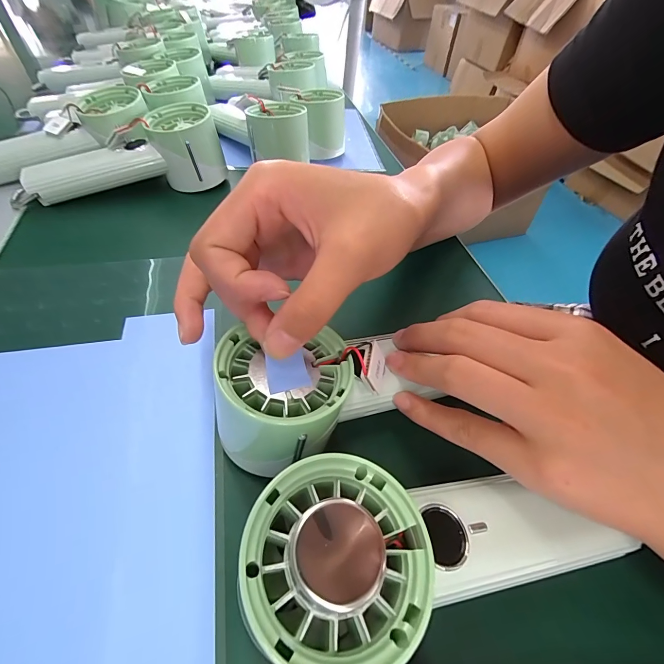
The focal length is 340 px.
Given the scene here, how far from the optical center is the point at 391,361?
18.3 centimetres

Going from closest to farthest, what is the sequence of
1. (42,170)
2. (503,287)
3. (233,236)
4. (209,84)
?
(233,236) → (42,170) → (209,84) → (503,287)

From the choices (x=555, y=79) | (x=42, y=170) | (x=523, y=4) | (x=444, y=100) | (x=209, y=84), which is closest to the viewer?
(x=555, y=79)

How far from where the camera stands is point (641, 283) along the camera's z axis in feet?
0.677

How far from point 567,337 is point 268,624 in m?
0.148

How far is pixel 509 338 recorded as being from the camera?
144 mm

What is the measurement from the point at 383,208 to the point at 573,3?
2.290 m

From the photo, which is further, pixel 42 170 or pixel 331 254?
pixel 42 170

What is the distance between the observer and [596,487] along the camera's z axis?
5.03 inches

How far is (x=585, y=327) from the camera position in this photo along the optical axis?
14.1 cm

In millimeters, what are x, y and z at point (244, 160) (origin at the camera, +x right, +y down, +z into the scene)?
(-106, -208, 410)

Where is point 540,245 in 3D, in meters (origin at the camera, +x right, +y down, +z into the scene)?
(0.516, -0.213, 0.838)

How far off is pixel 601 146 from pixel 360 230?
0.223m

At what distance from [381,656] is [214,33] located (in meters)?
0.961

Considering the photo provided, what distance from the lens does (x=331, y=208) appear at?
5.72 inches

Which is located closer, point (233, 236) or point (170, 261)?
point (233, 236)

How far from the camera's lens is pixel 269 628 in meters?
0.098

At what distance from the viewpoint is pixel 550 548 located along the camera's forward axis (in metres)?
0.141

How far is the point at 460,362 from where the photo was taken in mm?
145

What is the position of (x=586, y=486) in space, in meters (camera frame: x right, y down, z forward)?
(0.097, 0.059, 0.129)

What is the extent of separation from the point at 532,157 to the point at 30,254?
1.386ft

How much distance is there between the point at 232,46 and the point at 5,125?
91.3 cm
